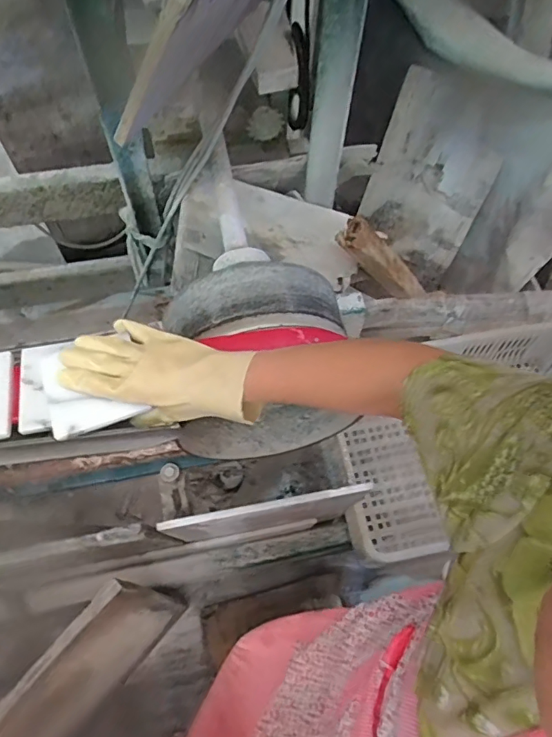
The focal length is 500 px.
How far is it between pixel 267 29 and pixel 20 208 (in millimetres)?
676

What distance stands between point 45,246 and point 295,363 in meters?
1.484

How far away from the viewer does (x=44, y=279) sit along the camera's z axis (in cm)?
133.8

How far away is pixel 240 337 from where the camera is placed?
0.614m

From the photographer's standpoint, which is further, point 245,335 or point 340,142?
point 340,142

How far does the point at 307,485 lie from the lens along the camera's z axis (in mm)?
1343

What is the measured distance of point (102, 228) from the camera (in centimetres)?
147.0

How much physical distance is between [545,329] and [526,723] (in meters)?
1.119

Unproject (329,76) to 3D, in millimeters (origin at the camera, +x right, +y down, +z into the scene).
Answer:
(85, -465, 797)

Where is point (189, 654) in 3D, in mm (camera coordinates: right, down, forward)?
(-193, 635, 1111)

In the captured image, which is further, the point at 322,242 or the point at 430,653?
the point at 322,242

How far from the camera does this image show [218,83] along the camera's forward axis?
88.7cm

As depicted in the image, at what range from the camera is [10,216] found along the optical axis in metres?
1.106

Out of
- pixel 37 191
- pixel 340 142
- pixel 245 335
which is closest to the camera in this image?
pixel 245 335

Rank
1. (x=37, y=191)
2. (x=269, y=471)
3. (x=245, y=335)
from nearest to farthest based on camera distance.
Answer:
(x=245, y=335) → (x=37, y=191) → (x=269, y=471)

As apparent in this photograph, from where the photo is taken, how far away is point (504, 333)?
1186mm

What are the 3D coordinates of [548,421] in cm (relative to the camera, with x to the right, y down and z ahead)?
(14.0, 2.7, 25.6)

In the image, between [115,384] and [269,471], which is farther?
[269,471]

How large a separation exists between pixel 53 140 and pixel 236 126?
481 millimetres

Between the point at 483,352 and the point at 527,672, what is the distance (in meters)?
1.074

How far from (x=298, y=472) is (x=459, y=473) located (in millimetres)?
1032

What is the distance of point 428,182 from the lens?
137.6 centimetres

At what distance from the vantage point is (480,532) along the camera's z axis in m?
0.285
